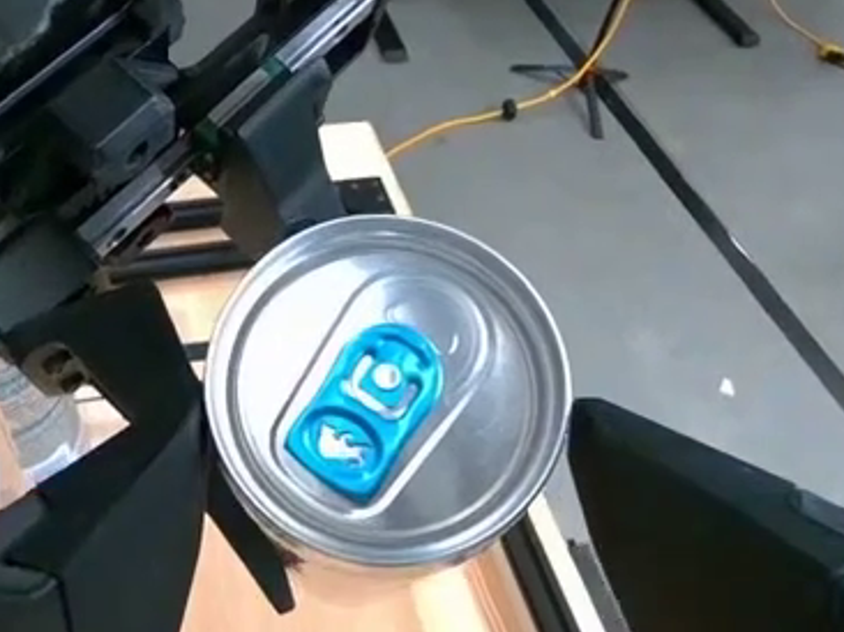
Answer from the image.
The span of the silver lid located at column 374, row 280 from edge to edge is 5.1 cm.
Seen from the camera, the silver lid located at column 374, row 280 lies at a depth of 11.2 cm.
